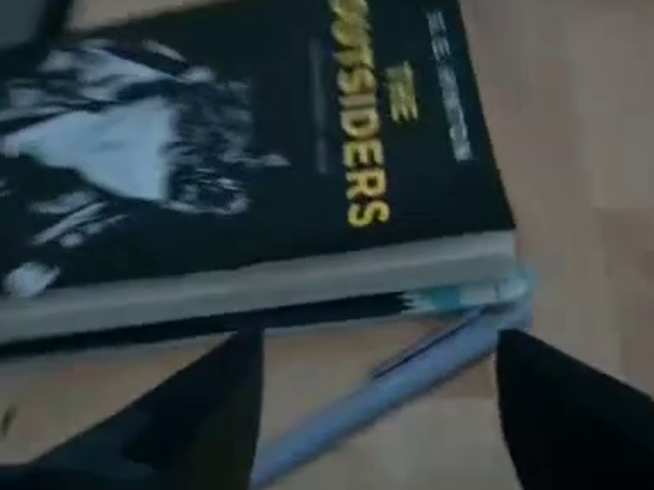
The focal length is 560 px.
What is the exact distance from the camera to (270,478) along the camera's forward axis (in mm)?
182

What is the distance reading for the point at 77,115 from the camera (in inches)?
8.89

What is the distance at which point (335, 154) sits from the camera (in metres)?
0.191

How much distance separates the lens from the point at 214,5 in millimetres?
241

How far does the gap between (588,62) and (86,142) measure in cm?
20.6

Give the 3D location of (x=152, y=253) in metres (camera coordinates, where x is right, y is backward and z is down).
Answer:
(-0.058, -0.185, 0.003)

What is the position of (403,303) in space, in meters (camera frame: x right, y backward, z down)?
(0.026, -0.191, 0.020)

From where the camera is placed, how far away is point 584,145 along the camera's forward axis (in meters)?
0.215

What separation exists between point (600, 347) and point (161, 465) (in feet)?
0.540

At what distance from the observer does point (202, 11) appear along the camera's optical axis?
241 mm

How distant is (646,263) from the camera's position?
0.627ft

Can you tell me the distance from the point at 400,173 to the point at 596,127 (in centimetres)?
9.2

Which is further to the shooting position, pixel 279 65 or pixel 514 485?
pixel 279 65

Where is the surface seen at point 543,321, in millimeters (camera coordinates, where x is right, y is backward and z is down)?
(74, -189, 26)

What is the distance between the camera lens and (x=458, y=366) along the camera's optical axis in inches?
7.36

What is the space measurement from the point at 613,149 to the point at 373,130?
0.313 ft

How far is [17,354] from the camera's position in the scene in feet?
0.711

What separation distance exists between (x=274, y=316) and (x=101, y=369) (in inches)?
2.87

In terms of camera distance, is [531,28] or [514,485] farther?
[531,28]

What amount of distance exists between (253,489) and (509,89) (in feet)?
0.604
